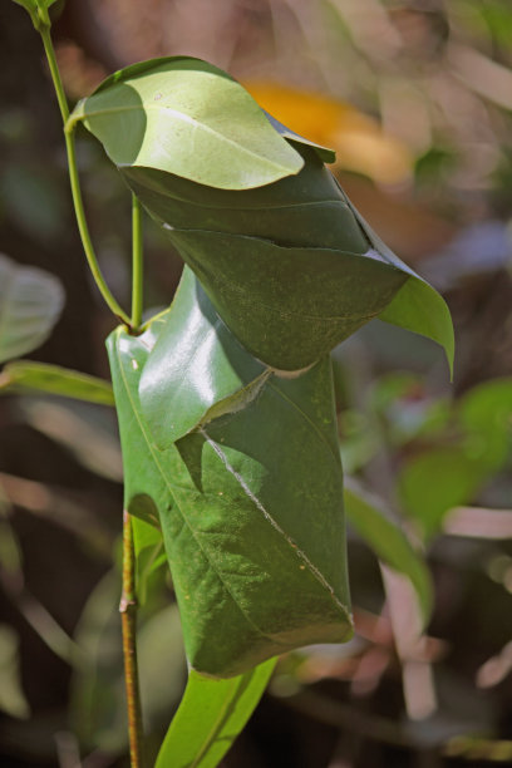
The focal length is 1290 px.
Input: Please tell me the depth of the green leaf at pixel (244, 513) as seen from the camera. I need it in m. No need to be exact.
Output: About 0.39 m from the camera.
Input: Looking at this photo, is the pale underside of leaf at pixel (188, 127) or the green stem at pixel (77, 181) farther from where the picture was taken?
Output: The green stem is deeper.
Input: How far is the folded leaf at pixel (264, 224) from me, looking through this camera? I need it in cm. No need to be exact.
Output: It's roughly 36 cm from the lens.
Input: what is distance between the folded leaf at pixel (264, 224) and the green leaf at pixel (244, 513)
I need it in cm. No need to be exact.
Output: Best guess: 9 cm.
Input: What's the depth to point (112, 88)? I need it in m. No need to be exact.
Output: The camera is 0.38 m from point (112, 88).
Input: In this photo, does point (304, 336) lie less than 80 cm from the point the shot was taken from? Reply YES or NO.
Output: YES
